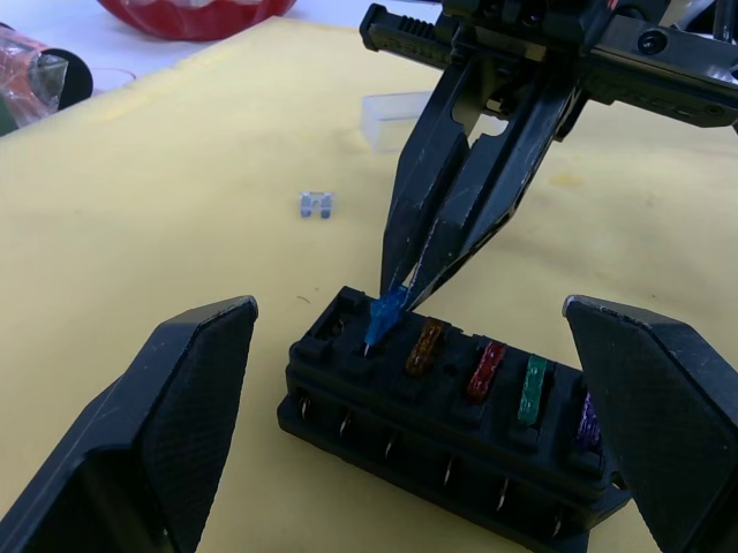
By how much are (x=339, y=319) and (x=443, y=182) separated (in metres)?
0.053

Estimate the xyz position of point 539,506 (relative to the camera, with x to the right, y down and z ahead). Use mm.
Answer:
(44, 61, 118)

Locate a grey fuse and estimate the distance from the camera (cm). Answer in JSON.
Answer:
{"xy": [316, 207], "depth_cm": 23.9}

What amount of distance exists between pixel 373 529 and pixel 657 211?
22.3 cm

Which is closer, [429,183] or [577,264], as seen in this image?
[429,183]

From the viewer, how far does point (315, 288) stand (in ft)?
0.644

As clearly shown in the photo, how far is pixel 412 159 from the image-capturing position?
135 millimetres

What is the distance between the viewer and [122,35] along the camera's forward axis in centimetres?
50.3

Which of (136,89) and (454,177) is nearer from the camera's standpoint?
(454,177)

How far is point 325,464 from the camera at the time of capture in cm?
14.1

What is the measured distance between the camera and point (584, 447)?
4.37 inches

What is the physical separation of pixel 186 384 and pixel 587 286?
0.182 meters

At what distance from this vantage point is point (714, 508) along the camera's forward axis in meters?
0.060

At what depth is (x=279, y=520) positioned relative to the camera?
5.02 inches

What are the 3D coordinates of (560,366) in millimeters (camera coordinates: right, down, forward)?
(54, 26, 129)

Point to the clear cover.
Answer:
(397, 119)

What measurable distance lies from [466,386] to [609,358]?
0.046m

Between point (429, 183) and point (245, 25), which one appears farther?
point (245, 25)

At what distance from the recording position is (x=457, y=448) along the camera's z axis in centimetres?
12.0
